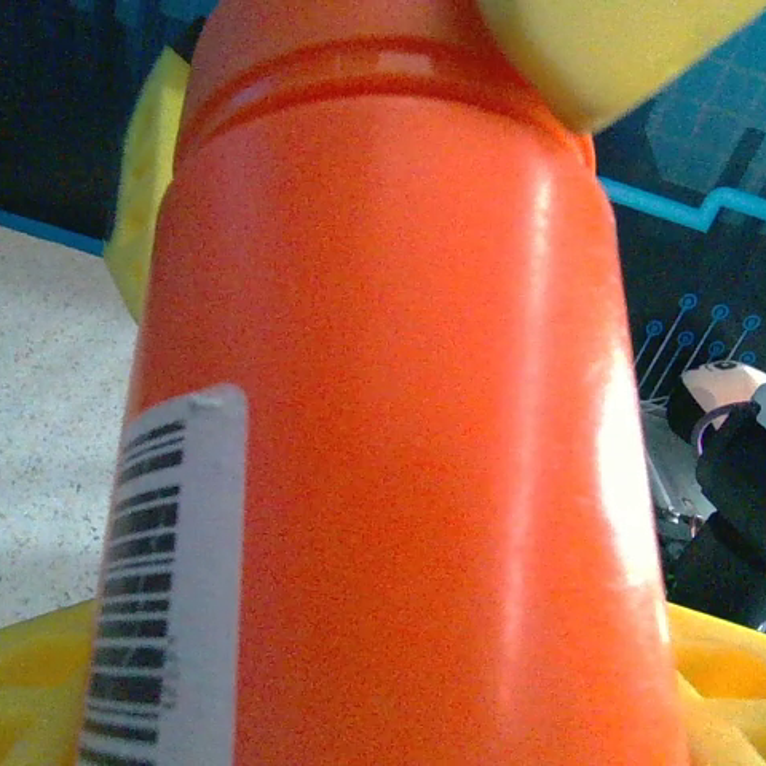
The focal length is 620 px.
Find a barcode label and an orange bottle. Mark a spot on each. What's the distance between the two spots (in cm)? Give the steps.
Barcode label: pixel (160, 701), depth ≈ 4.2 cm
Orange bottle: pixel (383, 259), depth ≈ 4.7 cm
Offset in the image plane ≈ 3.5 cm
Depth offset = 4.7 − 4.2 = 0.5 cm
Straight-line distance = √(offset in the image plane² + depth offset²) = √(3.5² + 0.5²) = 3.5 cm
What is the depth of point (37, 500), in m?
0.354
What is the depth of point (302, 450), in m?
0.044
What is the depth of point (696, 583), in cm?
40.8
